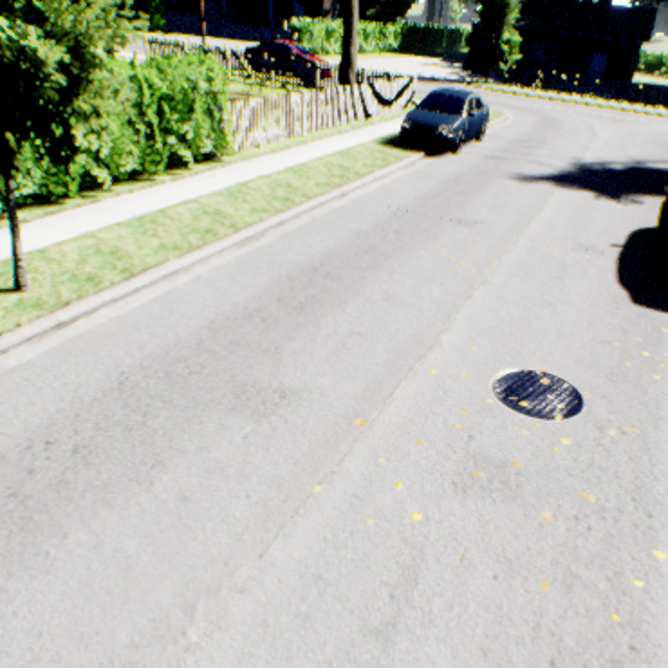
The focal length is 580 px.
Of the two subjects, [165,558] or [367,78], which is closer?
[165,558]

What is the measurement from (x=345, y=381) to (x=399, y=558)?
2.75 m

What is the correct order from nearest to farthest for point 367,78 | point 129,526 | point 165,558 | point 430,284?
point 165,558 → point 129,526 → point 430,284 → point 367,78

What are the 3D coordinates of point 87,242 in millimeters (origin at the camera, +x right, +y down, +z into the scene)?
(-3964, -1417, 10384)

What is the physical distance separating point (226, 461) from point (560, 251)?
28.5 feet

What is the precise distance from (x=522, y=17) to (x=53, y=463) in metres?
55.5

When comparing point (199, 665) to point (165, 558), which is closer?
point (199, 665)

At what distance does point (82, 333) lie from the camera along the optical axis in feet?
25.9

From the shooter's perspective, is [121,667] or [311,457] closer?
[121,667]

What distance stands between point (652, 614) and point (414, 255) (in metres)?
7.85

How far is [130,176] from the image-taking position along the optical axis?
14.6 metres

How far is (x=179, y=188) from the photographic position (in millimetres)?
13560

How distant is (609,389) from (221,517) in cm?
502

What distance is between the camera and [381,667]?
148 inches

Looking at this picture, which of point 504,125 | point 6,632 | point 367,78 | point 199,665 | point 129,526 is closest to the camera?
point 199,665

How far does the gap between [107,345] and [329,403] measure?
2982 millimetres

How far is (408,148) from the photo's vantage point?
19.2 metres

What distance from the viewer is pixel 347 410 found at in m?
6.47

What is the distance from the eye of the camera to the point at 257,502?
517cm

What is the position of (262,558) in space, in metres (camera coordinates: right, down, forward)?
(-0.56, 1.83, 4.61)

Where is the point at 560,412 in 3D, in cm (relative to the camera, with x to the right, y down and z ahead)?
(271, 94, 653)

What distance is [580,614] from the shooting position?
409 cm

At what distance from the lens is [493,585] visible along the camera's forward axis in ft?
14.2
